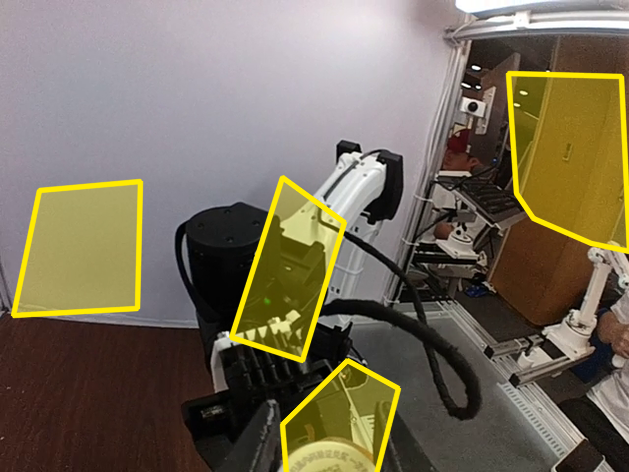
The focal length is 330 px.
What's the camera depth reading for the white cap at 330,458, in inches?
3.0 inches.
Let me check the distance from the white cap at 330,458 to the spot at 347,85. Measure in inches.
25.6 inches.
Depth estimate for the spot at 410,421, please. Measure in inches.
21.6 inches.
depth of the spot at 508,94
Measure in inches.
20.0 inches.
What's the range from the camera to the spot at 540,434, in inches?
20.6 inches.
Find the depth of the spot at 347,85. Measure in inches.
23.8 inches.
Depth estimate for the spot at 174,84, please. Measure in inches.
20.4 inches.
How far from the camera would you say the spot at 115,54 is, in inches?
18.0 inches.
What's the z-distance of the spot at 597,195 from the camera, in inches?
74.5 inches.
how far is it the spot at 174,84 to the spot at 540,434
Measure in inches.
40.1 inches.
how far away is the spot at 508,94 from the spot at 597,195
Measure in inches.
87.2 inches.
